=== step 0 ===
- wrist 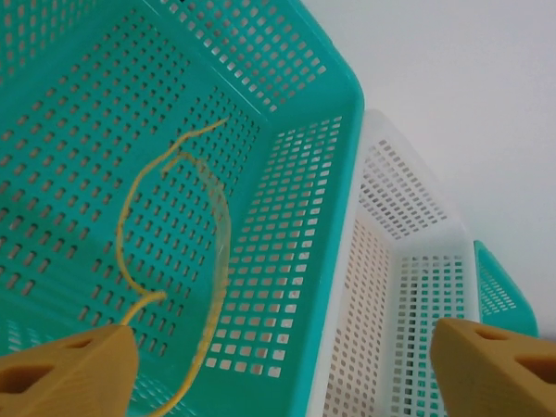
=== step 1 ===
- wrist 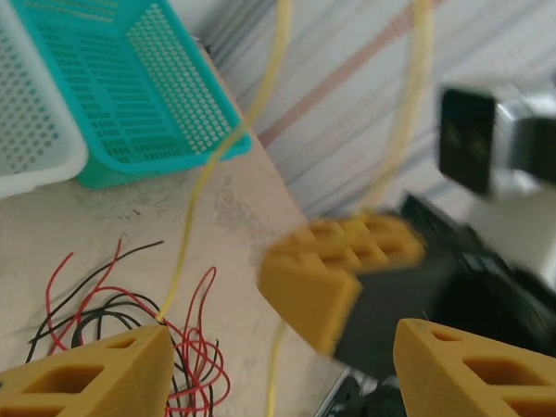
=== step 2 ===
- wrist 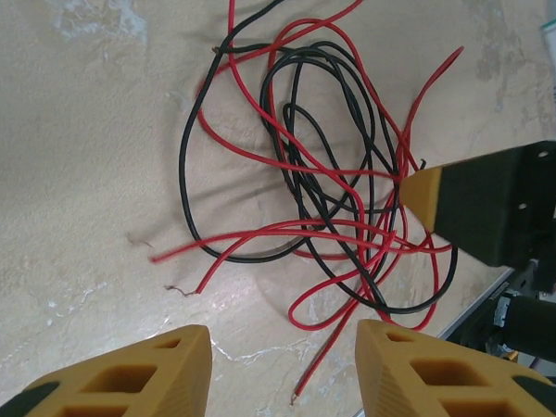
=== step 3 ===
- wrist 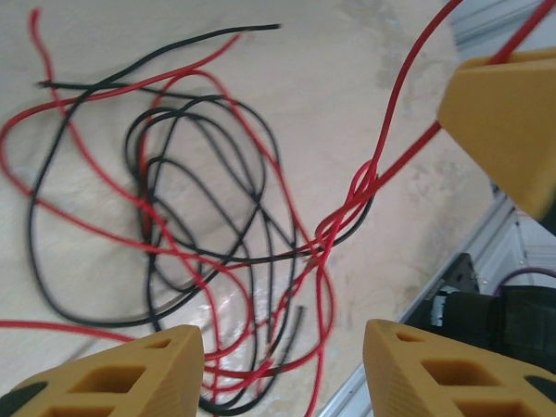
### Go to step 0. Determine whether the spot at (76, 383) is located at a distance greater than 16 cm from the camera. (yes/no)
No.

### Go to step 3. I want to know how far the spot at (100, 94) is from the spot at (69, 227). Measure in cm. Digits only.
7.9

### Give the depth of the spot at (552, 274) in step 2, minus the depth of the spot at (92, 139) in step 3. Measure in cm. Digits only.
-4.7

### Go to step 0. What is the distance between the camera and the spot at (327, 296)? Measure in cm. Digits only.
25.0

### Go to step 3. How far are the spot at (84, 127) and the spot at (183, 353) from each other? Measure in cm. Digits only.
17.6

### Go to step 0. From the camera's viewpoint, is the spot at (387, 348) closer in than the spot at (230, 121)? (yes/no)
No.

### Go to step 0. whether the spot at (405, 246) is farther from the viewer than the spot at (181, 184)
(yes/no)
Yes.

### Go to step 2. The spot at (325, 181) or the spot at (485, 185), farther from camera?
spot at (325, 181)

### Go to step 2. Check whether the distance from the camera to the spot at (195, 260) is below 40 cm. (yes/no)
Yes.

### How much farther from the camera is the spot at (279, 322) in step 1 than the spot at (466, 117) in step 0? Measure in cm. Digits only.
12.7

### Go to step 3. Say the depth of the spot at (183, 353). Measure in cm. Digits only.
7.9

